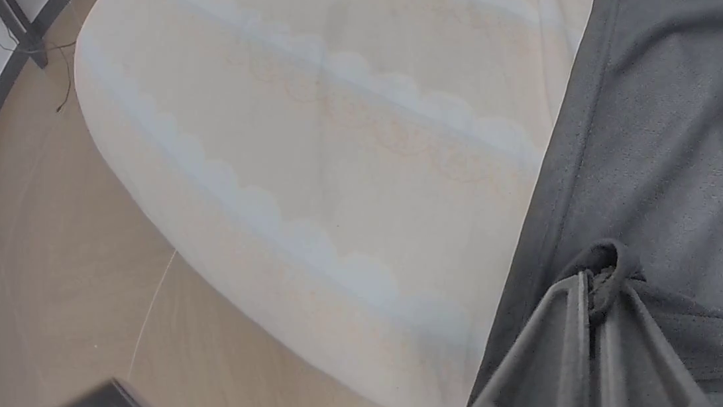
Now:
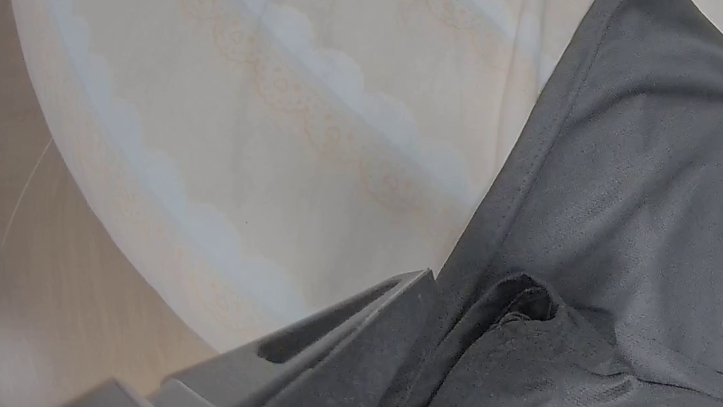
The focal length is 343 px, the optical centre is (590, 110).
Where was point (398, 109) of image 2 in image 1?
[453, 101]
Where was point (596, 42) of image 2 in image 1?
[614, 3]
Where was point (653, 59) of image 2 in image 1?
[674, 2]
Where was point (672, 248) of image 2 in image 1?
out of view
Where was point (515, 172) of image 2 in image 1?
[571, 124]
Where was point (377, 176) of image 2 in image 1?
[446, 159]
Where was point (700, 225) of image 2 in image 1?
out of view
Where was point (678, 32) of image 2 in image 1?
out of view
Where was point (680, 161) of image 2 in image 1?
out of view
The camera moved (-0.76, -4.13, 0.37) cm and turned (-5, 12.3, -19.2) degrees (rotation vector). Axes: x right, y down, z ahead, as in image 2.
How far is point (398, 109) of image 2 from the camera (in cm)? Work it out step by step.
Match in image 1: (453, 101)
Lens distortion: too large to triangulate
Depth: about 12.8 cm
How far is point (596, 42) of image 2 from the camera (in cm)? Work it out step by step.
Match in image 1: (614, 3)
Lens distortion: small
Corrected for the turn = (614, 3) rotated by (5, -12.3, 19.2) degrees = (581, -28)
Disparity in y = -28 - 42 = -70 px
Pixels from centre = -28 - 110 = -138 px
Depth = (focal length * move down - pixels from centre * move ahead) / disparity = (343 * (-4.13) - (-138) * 0.37) / (-70) = (-1416.59 - (-51.06)) / (-70) = -1365.53 / (-70) = 19.5 cm
